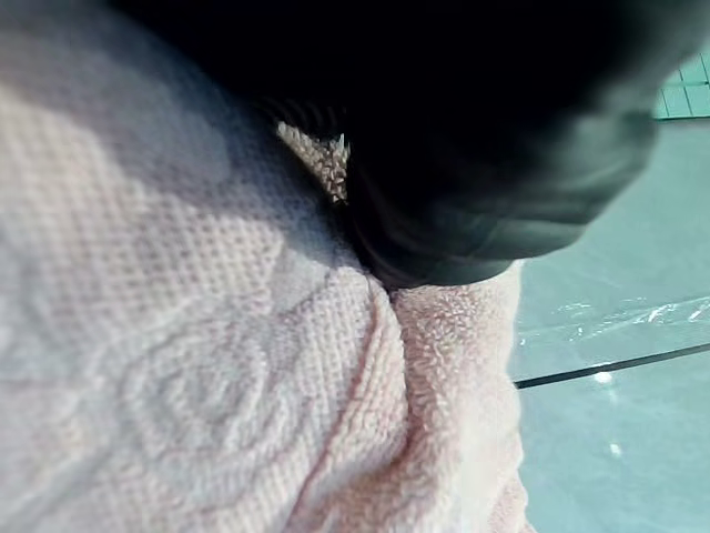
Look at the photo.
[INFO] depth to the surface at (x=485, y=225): 0.07 m.
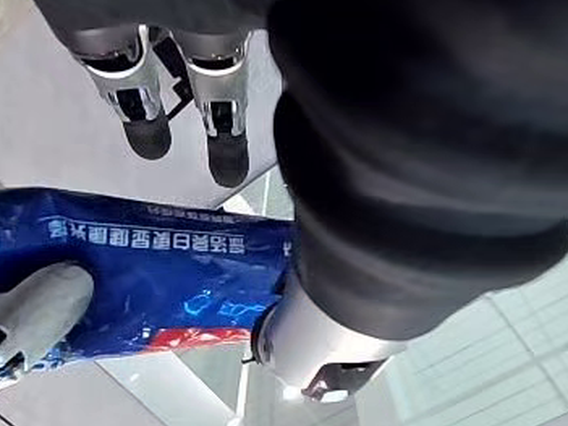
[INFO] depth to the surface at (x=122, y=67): 0.15 m.
